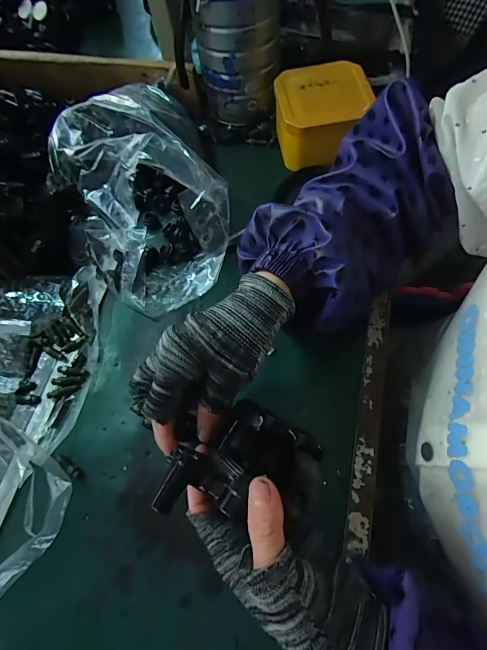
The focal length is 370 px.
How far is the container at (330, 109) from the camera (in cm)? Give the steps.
Opposite edges: (326, 63), (325, 165)
Actual span ≈ 11.9 cm
Apparent span = √((326 − 325)² + (165 − 63)²) = 102 px
Depth = focal length × actual span / apparent span = 370 × 11.9 / 102 = 43.2 cm
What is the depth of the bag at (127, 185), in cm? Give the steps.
Opposite edges: (91, 97), (197, 299)
Actual span ≈ 24.5 cm
Apparent span = √((197 − 91)² + (299 − 97)²) = 228 px
Depth = focal length × actual span / apparent span = 370 × 24.5 / 228 = 39.8 cm
